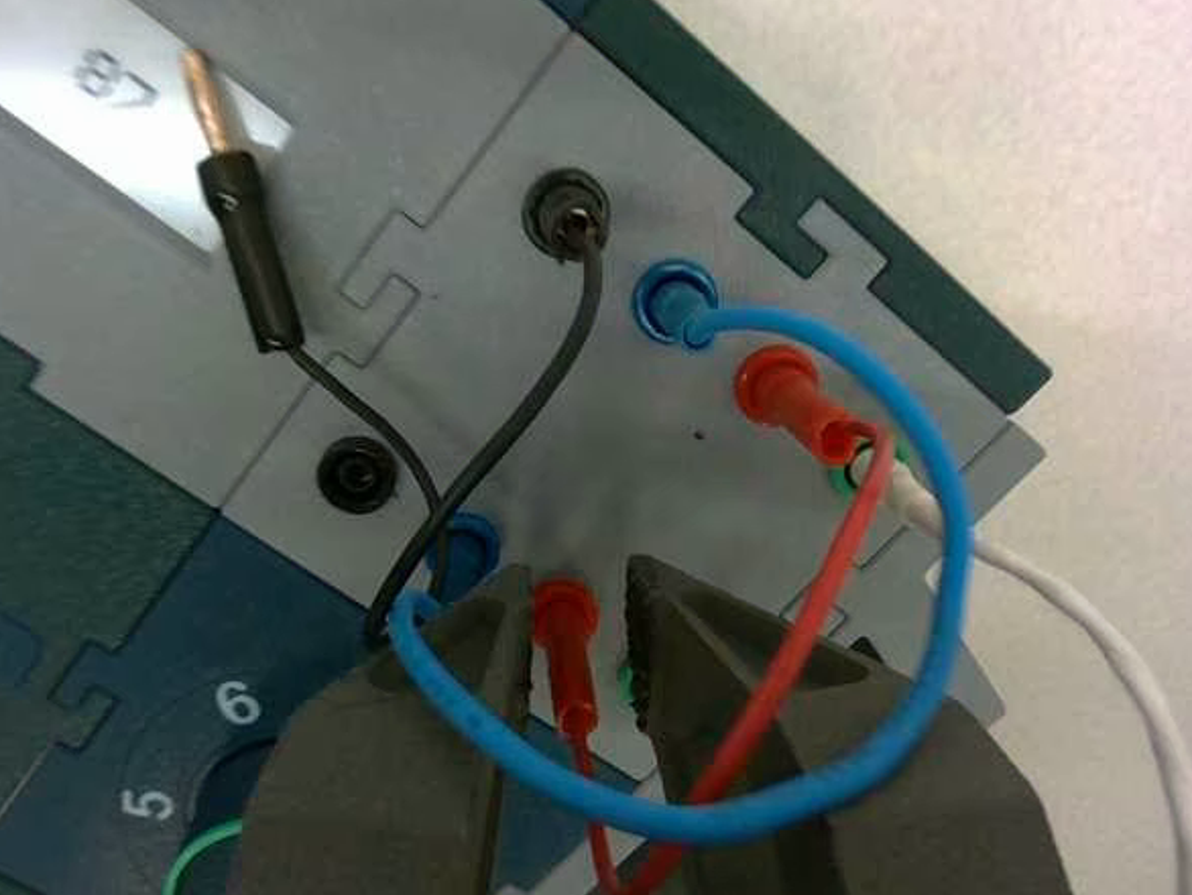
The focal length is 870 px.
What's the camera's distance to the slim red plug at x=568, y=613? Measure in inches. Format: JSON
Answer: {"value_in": 6.1}
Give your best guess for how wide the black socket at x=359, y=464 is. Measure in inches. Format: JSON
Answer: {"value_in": 0.5}
